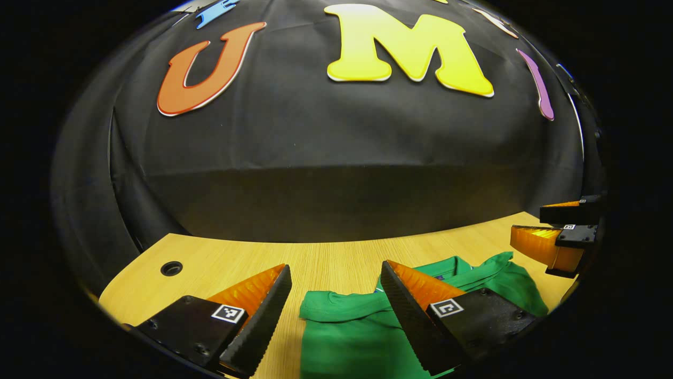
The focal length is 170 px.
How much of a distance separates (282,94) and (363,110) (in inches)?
5.19

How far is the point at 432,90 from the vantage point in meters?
0.22

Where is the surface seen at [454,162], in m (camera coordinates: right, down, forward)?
(0.228, -0.060, 0.270)

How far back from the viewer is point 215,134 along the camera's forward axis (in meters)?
0.23

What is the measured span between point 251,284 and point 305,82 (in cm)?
29.8

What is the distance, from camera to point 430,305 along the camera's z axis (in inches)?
2.21

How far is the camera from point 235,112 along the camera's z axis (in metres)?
0.23

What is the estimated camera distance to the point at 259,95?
0.22 metres

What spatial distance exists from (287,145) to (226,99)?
0.17 m

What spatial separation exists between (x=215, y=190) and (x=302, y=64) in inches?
11.95

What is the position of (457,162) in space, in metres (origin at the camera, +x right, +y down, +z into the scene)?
(0.236, -0.062, 0.270)

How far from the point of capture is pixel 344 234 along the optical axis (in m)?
0.33

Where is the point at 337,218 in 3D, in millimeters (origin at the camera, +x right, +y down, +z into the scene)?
(2, 62, 315)

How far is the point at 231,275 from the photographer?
0.22 metres

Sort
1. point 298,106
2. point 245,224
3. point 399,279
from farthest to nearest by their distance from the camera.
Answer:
point 245,224, point 298,106, point 399,279

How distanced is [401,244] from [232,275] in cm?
34.2

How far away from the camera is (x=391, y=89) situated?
22.3 centimetres

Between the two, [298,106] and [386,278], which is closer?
[386,278]

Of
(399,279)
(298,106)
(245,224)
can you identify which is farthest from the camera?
(245,224)

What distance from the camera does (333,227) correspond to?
0.32 metres

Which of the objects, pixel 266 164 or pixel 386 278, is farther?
pixel 266 164

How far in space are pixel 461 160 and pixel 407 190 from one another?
0.14 meters
